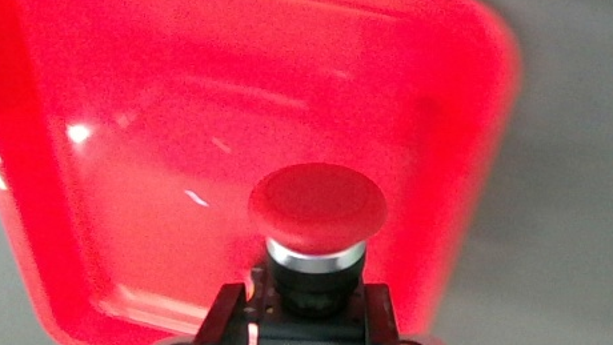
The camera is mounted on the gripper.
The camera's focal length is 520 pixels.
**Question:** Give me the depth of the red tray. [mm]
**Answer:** 269

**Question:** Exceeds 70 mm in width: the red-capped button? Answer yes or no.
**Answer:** no

